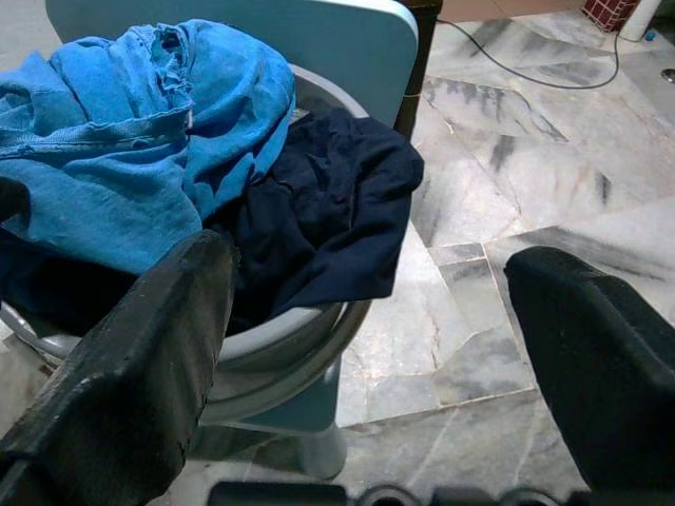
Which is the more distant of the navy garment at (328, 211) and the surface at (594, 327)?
My answer is the navy garment at (328, 211).
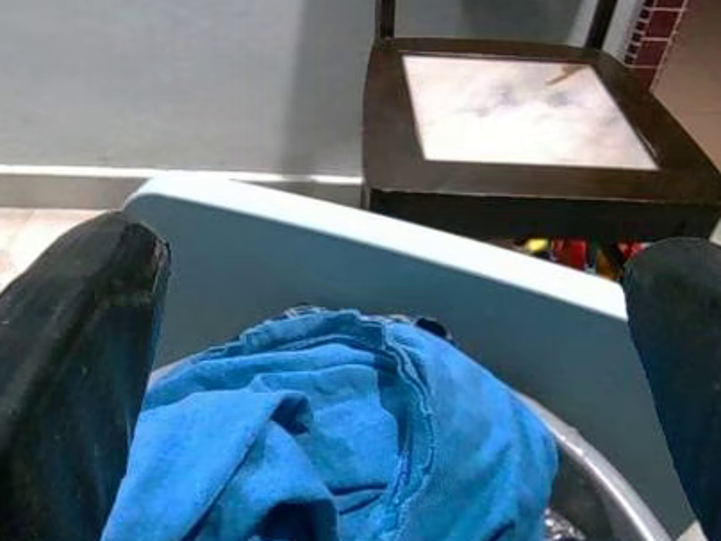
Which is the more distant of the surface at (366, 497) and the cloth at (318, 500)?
My answer is the surface at (366, 497).
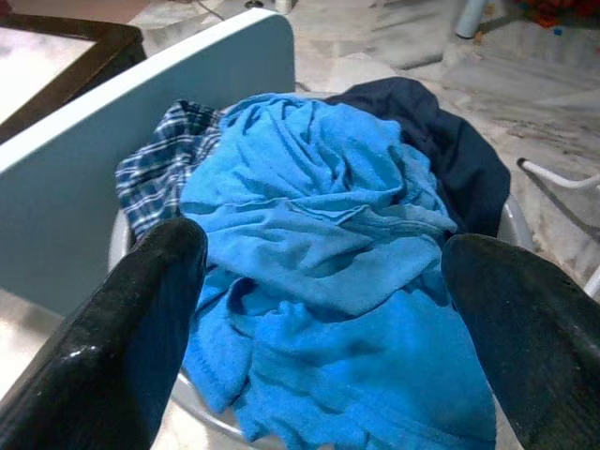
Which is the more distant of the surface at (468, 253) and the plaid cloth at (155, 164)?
My answer is the plaid cloth at (155, 164).
